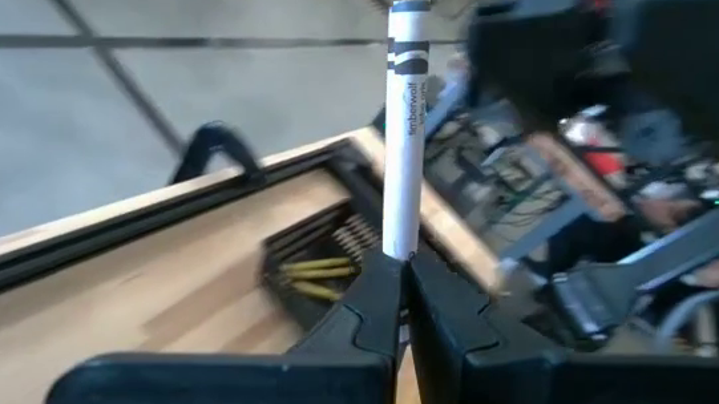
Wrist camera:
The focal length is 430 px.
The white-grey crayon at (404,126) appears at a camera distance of 3.6 in.
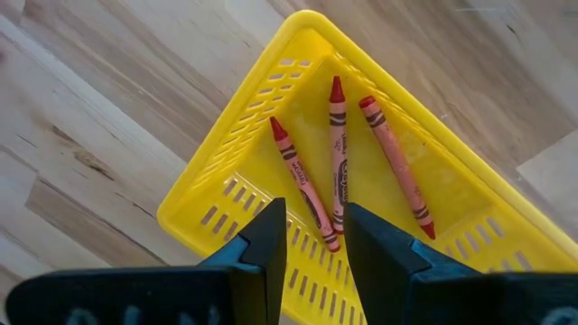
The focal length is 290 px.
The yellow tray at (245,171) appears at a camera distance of 7.0 in.
